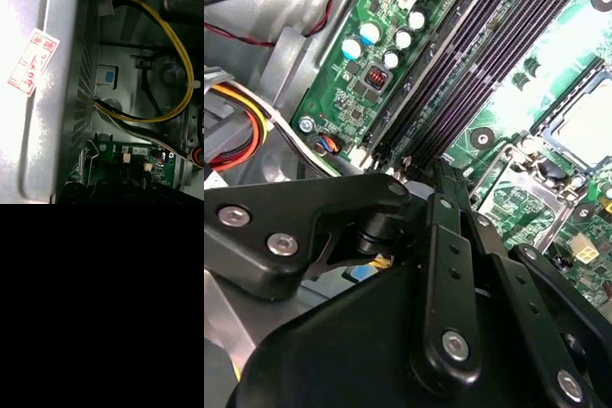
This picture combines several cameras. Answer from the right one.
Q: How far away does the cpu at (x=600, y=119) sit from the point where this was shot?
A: around 15.0 centimeters
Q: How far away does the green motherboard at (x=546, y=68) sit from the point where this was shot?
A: around 14.6 centimeters
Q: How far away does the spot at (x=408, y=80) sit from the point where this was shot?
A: around 14.3 centimeters
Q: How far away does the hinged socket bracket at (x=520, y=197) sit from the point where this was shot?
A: around 18.4 centimeters
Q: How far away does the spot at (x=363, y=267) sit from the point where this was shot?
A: around 22.7 centimeters
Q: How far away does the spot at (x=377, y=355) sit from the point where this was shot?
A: around 6.2 centimeters
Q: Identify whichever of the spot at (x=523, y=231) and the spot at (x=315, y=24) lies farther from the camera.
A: the spot at (x=523, y=231)
